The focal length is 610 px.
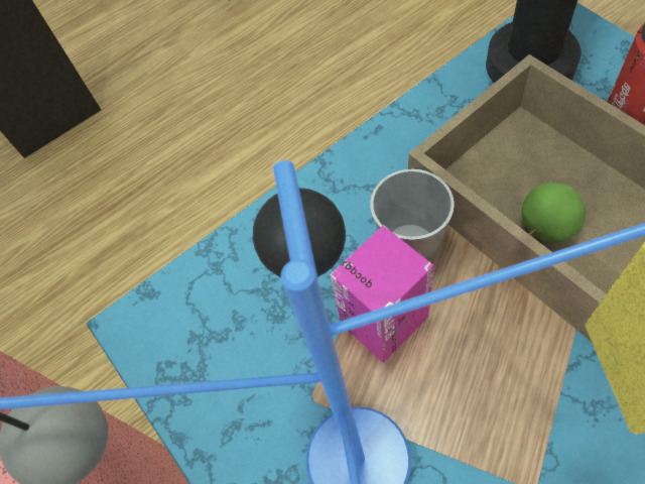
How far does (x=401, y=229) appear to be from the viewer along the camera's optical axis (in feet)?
2.325

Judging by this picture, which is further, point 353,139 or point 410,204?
point 353,139

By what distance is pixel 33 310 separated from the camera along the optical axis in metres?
1.550

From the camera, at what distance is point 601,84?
2.579 feet

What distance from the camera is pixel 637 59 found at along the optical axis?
0.654 meters

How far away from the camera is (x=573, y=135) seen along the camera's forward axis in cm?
73.5

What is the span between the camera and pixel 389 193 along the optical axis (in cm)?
65.7

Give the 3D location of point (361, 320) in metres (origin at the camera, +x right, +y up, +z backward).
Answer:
(0.018, -0.036, -0.281)

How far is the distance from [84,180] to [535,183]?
4.506 feet

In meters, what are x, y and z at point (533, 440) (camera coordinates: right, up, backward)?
(0.202, -0.189, -0.587)

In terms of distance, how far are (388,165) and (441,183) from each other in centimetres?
14.2

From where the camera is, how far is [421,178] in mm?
645

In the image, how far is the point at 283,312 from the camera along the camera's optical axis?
68.1 cm

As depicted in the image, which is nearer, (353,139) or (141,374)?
(141,374)

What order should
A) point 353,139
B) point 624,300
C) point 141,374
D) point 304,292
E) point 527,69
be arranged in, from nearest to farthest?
point 304,292
point 624,300
point 141,374
point 527,69
point 353,139

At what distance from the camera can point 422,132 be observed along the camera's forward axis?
0.779 metres

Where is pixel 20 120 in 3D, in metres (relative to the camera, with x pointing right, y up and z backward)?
(-0.836, 0.336, -1.701)

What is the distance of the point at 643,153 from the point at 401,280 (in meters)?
0.331

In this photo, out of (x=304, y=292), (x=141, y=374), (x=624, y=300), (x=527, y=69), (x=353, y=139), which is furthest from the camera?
(x=353, y=139)

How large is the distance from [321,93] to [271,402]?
130.9cm

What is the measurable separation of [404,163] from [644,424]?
1.608ft

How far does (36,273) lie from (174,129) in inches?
21.65

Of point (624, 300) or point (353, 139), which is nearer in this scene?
point (624, 300)
